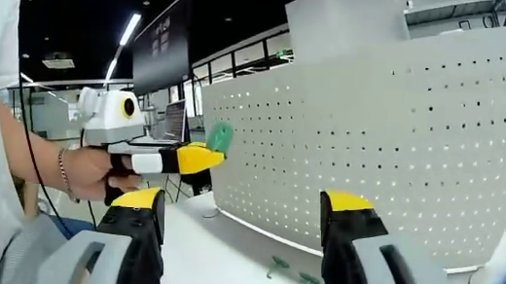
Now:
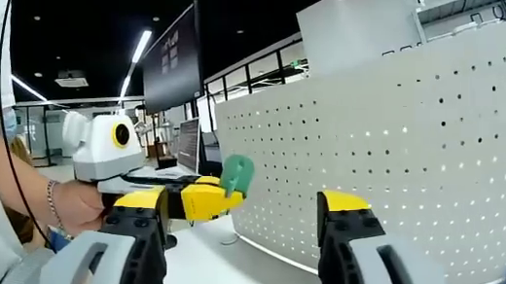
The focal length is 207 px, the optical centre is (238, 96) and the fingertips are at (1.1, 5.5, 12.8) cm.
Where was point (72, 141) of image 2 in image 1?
[87, 111]
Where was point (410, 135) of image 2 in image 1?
[392, 118]
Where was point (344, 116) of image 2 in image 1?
[328, 97]
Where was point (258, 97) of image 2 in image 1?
[245, 80]
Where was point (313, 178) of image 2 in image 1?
[296, 154]
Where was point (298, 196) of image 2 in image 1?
[281, 171]
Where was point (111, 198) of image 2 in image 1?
[118, 158]
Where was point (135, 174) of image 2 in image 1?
[137, 141]
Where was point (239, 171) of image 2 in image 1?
[222, 136]
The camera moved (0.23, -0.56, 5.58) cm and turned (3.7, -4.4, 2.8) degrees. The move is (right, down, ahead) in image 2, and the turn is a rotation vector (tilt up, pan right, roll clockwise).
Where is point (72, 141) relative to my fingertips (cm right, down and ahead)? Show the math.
In image 1: (87, 111)
Lens distortion: too large to triangulate
Estimated depth ≈ 14.7 cm
Right of the camera ≈ -16.0 cm
Down from the camera ≈ 4.4 cm
Offset = (right, down, depth) − fingertips = (-16.0, 4.4, 14.7) − (1.1, 5.5, 12.8) = (-17.1, -1.1, 1.9) cm
Between the fingers? no
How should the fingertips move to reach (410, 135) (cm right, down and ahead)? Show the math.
In image 1: (392, 118)
Lens distortion: too large to triangulate
Estimated depth ≈ 17.6 cm
Right of the camera ≈ 20.0 cm
Down from the camera ≈ 4.6 cm
Offset = (right, down, depth) − fingertips = (20.0, 4.6, 17.6) − (1.1, 5.5, 12.8) = (18.9, -0.9, 4.8) cm
Between the fingers? no
